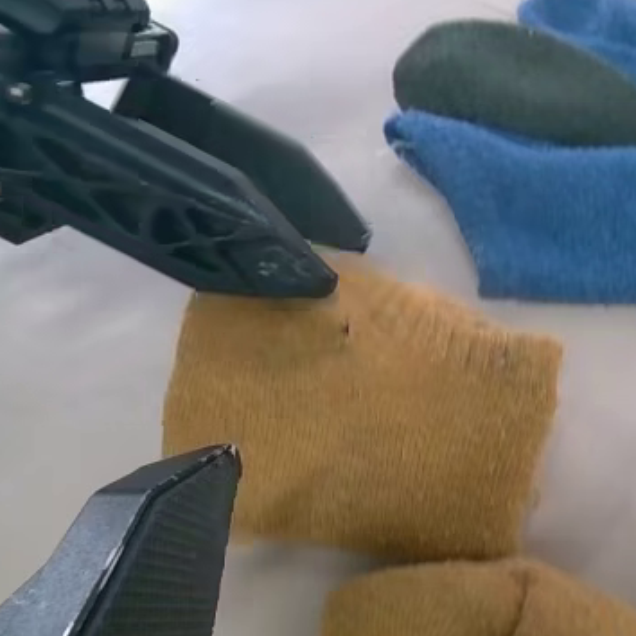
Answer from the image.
Q: For my lab report, what is the width of the mustard sock at (387, 415)?
A: 8.2 cm
Q: Between the mustard sock at (387, 415) and the grey-green sock at (511, 78), what's closest to the camera?
A: the mustard sock
Q: how far away is the grey-green sock at (511, 78) from the mustard sock at (387, 415)
A: 16.2 cm
